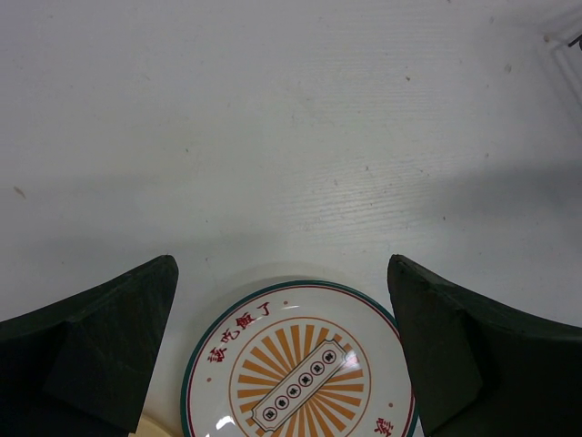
The left/right gap between the gripper fingers and the plate at pixel (302, 359) measures 1.3cm to the right.
The remaining forward travel before the fingers are even with the plate at pixel (302, 359) is 2.1cm.
